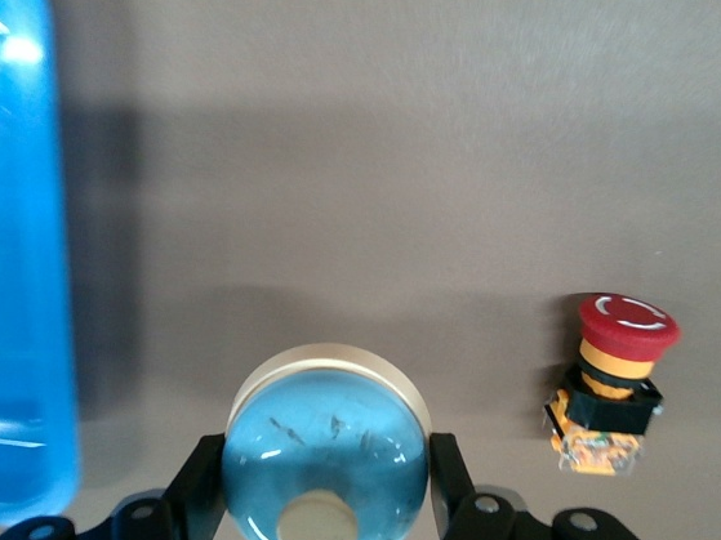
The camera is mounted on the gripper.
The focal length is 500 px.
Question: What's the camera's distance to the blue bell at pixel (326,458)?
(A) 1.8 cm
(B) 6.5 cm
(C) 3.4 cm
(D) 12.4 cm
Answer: D

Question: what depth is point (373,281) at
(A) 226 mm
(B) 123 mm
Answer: A

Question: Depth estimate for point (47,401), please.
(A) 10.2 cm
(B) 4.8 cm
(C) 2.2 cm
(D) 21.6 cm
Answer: D

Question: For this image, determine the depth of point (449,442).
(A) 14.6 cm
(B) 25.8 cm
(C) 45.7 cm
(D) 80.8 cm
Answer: A

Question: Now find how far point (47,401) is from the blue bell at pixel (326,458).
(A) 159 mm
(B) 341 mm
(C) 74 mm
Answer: A

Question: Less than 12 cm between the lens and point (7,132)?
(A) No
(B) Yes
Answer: A

